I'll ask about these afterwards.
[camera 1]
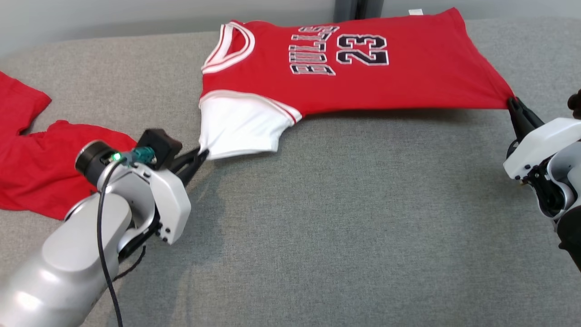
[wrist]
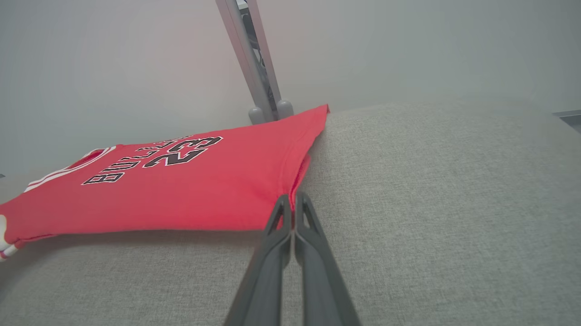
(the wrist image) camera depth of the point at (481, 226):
16 cm
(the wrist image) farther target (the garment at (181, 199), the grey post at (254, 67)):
The grey post
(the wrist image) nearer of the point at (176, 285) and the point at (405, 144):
The point at (176, 285)
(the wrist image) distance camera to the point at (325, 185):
20 cm
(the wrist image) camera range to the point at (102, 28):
43 cm
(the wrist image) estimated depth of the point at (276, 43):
46 cm
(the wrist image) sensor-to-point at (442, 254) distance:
15 cm
